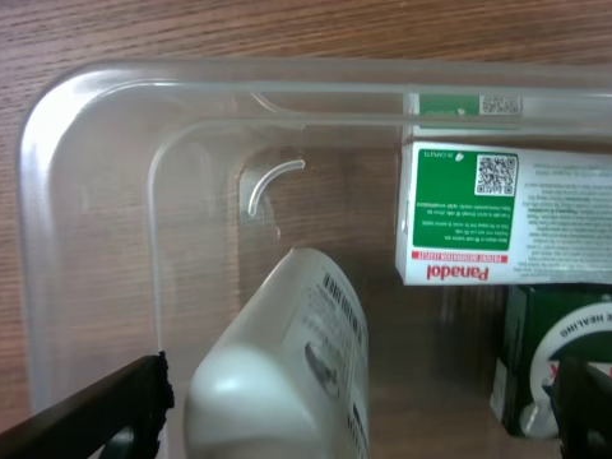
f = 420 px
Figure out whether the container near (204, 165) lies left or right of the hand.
left
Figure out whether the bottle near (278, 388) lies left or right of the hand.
left
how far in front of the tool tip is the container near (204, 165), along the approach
9.3 centimeters
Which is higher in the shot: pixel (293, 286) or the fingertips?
pixel (293, 286)
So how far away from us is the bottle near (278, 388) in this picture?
8.1 centimeters
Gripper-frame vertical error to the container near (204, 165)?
2.2 centimeters up
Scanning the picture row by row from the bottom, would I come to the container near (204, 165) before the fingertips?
no
